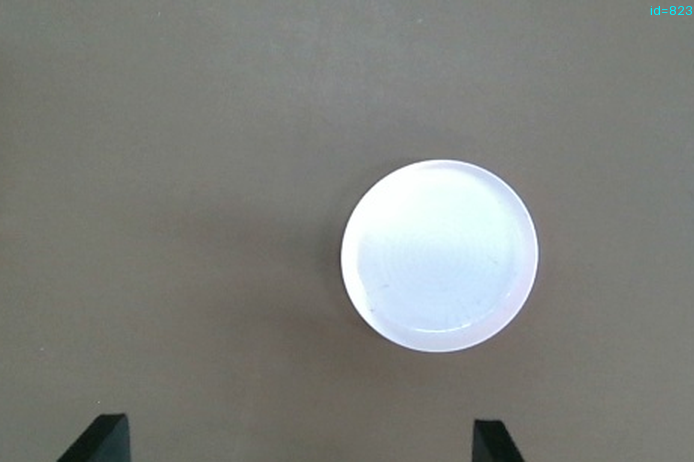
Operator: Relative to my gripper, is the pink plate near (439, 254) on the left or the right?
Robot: Right.
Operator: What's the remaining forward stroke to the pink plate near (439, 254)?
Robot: About 15.8 inches.
